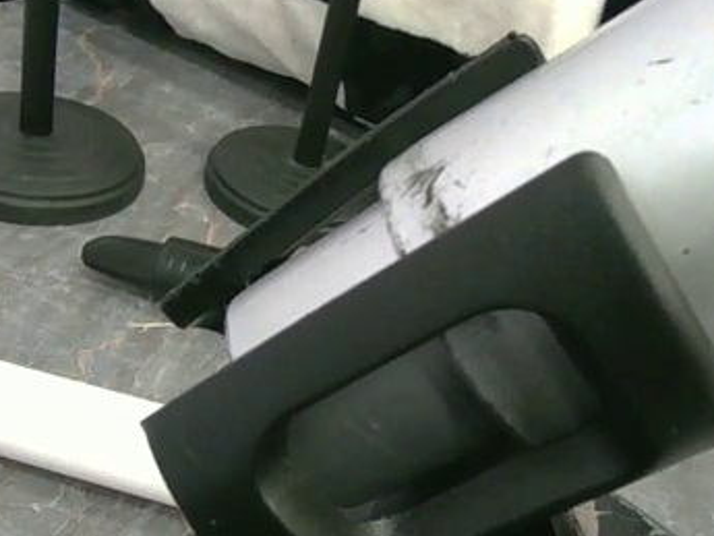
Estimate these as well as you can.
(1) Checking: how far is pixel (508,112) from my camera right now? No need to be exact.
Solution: approximately 8cm
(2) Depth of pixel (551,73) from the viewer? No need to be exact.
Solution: approximately 8cm
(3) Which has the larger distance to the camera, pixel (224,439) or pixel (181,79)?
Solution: pixel (181,79)
